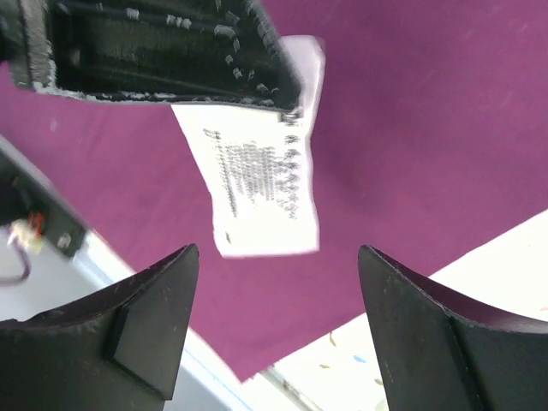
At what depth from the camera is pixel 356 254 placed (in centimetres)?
27.9

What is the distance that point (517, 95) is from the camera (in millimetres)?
194

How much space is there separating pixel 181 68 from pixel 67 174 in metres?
0.36

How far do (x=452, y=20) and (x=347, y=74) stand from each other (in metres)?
0.07

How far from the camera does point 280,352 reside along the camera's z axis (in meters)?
0.36

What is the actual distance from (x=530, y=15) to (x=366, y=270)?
16.8 centimetres

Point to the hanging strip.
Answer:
(261,185)

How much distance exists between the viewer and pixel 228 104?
0.358 feet

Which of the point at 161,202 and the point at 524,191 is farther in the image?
the point at 161,202

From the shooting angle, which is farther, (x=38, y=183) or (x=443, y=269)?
(x=38, y=183)

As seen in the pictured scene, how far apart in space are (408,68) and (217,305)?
29.5 cm

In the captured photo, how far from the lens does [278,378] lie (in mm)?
385

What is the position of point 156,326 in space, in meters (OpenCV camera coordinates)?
(-0.036, 0.034, 0.098)

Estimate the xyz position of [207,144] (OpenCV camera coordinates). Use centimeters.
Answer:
(-2.8, -2.6, 13.0)

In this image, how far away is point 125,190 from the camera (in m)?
0.36

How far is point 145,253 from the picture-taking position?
38.6cm

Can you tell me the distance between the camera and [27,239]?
1.500ft

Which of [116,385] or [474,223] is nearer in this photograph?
[116,385]
